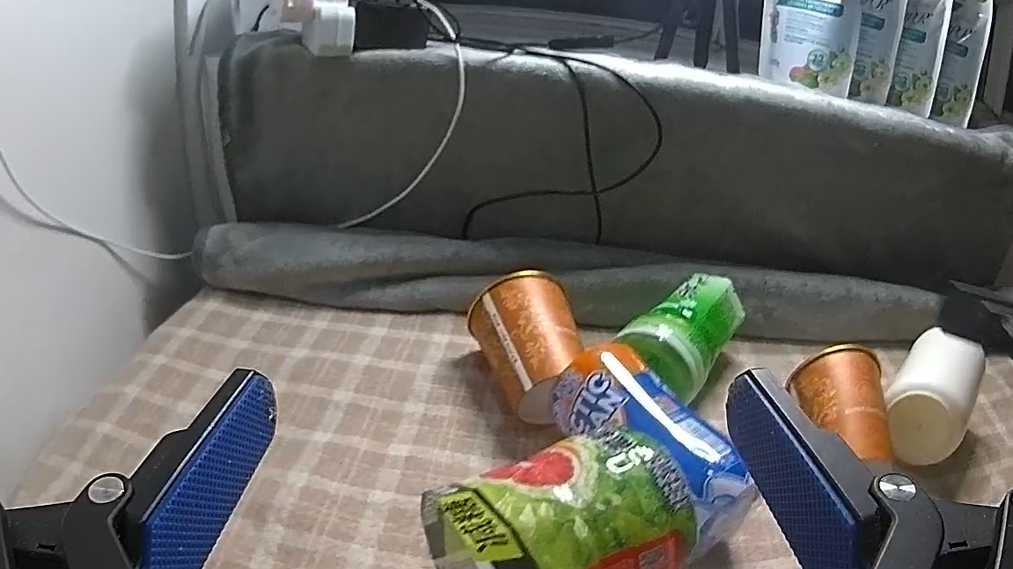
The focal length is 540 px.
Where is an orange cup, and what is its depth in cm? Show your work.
Pixel: (519, 320)
Opposite edges: (491, 369), (576, 324)
Size in the image = √((576 - 491)² + (369 - 324)²) = 96 px
Physical size ≈ 5.9 cm
Distance from the camera = focal length · physical size / size in the image = 540 · 5.9 / 96 = 33.2 cm
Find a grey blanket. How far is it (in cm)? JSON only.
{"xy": [284, 260], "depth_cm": 40.7}
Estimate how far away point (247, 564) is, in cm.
20.0
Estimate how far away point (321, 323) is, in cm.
39.5
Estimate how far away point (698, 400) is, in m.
0.342
